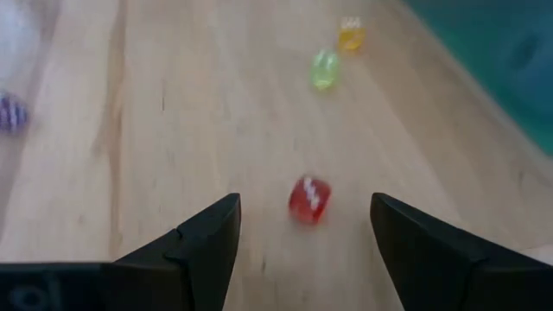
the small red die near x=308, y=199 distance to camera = 11.9 cm
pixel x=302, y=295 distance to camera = 10.8 cm
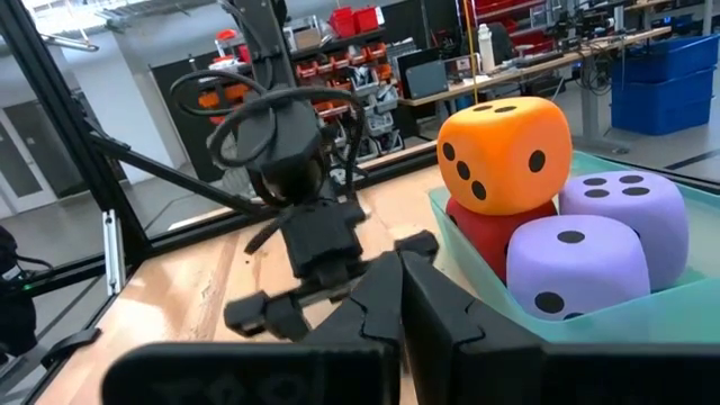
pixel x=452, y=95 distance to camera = 213.9 cm
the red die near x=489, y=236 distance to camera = 28.8 cm
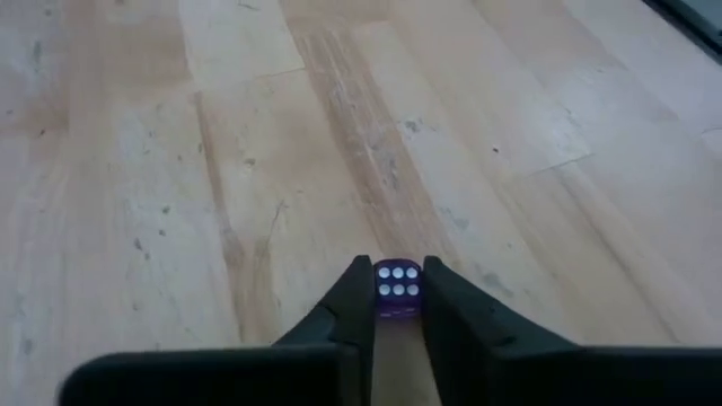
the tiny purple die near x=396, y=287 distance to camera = 9.5 cm
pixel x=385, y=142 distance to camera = 12.0 cm
